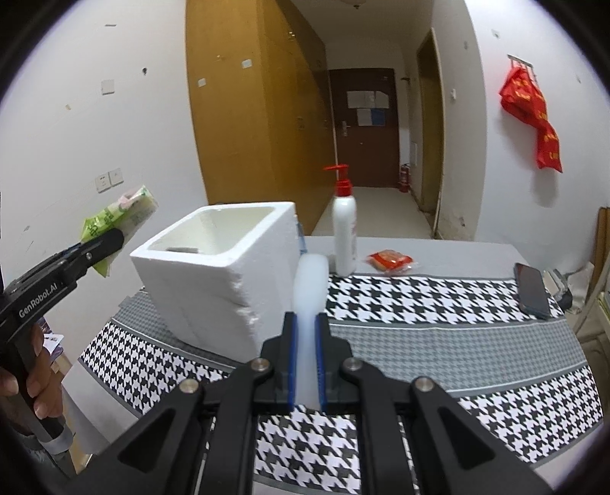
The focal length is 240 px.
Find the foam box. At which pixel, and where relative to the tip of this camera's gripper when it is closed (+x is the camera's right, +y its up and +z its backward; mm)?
[221,273], offset (-77, 23, -71)

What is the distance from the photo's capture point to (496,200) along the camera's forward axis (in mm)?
987

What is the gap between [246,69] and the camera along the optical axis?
1.056m

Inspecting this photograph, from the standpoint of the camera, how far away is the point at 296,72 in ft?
5.180

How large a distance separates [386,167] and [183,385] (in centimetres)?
398.5

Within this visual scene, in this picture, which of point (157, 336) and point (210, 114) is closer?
point (157, 336)

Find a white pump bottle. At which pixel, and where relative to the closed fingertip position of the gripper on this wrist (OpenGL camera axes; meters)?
(344, 228), offset (0.063, 0.087, -0.255)

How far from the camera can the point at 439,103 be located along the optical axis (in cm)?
179.9

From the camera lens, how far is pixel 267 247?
0.846 feet

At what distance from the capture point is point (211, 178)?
1.541m

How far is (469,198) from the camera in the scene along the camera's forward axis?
3.972 ft

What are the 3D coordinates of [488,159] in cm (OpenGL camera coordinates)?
(100.0, 54.6, -89.5)

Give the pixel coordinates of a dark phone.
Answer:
(532, 289)

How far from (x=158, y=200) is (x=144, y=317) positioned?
3.586 feet

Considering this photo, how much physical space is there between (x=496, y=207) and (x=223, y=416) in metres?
1.533

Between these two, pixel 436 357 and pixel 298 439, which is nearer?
pixel 298 439

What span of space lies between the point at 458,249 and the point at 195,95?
1752 millimetres

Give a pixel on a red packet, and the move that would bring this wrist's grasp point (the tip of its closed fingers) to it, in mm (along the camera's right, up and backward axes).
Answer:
[389,259], offset (159, 36, -296)

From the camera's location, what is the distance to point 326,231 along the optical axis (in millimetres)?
2405

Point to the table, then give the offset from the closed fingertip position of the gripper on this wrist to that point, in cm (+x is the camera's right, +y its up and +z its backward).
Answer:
(439, 335), offset (18.9, -7.3, -15.2)

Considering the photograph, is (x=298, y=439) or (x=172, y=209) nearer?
(x=298, y=439)

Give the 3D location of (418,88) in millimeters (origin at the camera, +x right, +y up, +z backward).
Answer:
(1348, 2034, -1982)

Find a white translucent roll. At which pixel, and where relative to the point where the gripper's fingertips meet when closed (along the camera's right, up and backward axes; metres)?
[309,289], offset (0.001, 0.018, -0.012)
